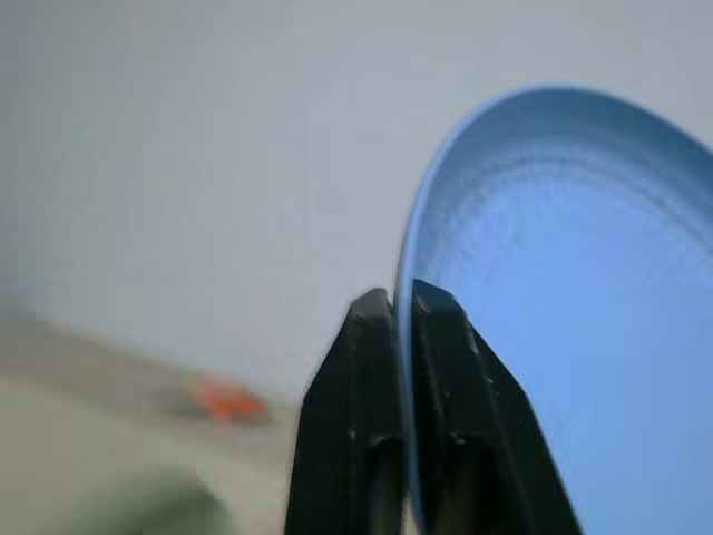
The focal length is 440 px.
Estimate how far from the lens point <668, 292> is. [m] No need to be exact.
0.16

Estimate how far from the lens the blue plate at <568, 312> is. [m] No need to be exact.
0.14

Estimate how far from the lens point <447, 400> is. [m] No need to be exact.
0.06

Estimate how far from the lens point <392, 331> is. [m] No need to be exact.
0.07

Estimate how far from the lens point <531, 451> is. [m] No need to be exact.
0.06

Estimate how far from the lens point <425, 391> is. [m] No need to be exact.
0.07

